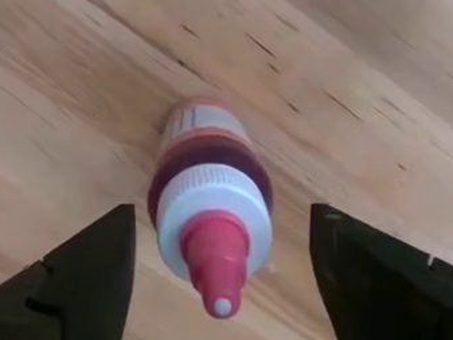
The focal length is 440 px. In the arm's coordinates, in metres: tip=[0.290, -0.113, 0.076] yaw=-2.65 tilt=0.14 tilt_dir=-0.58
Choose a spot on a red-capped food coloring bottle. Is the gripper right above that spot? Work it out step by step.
Red-capped food coloring bottle: at (210, 190)
Where the gripper would land: (224, 220)
Offset right in the image ≈ -0.004 m
Offset up in the image ≈ 0.014 m
Image right, in the arm's axes = (cos(yaw), sin(yaw)) = (cos(-2.65), sin(-2.65)) = (-0.882, -0.472)
Image up, in the arm's axes = (-sin(yaw), cos(yaw)) = (0.472, -0.882)
Move = offset right · image right + offset up · image up = -0.004 · (-0.882, -0.472) + 0.014 · (0.472, -0.882) = (0.010, -0.010) m
Goal = tip + move = (0.290, -0.113) + (0.010, -0.010) = (0.300, -0.123) m
Length of the move = √(0.010² + (-0.010)²) = 0.014 m
Lined up (within 0.02 m)? 0.014 < 0.02, so yes
